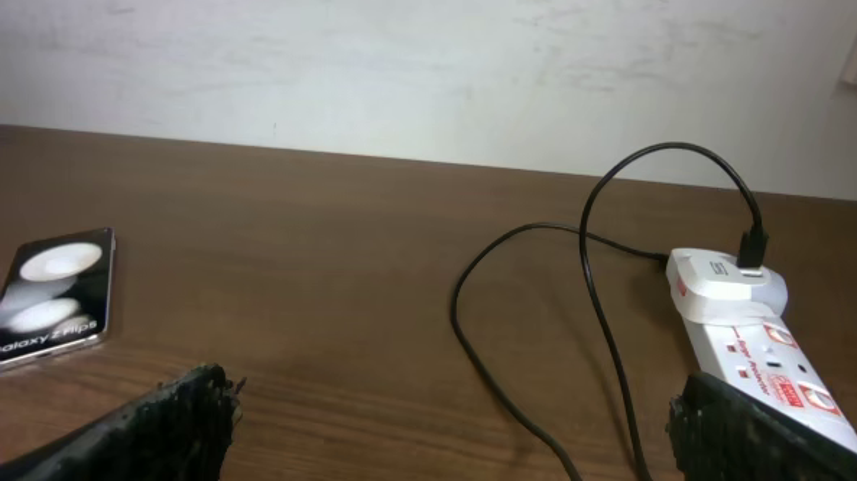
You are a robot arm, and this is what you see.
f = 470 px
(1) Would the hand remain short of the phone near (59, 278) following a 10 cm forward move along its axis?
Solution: Yes
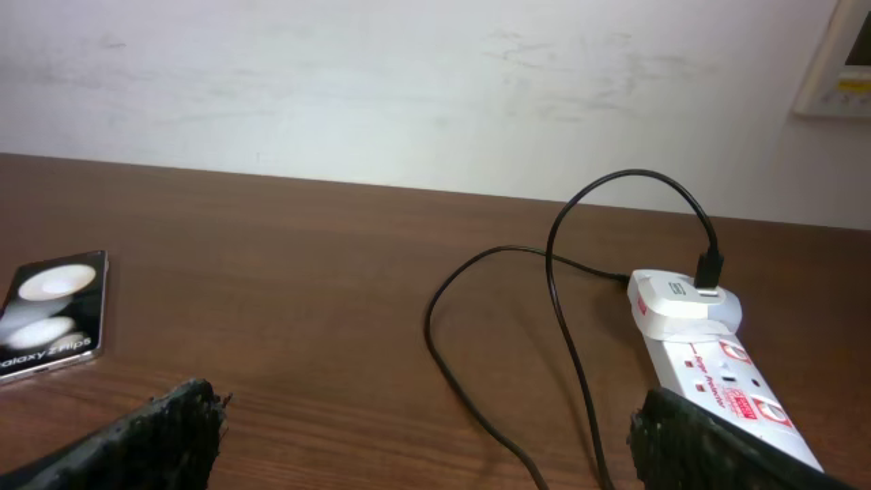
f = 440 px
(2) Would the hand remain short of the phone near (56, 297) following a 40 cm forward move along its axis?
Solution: No
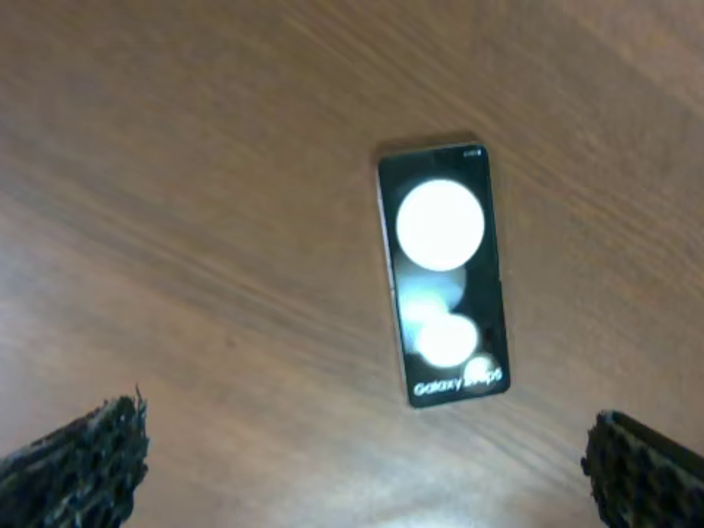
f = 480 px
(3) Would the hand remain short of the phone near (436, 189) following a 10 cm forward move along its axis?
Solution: Yes
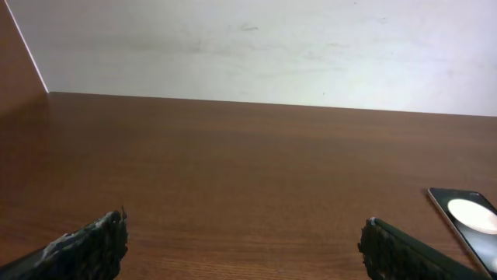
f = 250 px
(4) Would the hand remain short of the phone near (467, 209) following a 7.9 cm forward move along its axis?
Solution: Yes
